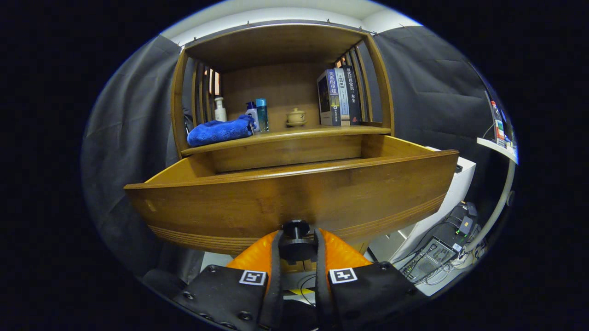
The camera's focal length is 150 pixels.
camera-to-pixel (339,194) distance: 0.135 m
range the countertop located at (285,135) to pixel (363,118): 0.311 m
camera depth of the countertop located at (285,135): 0.307 m
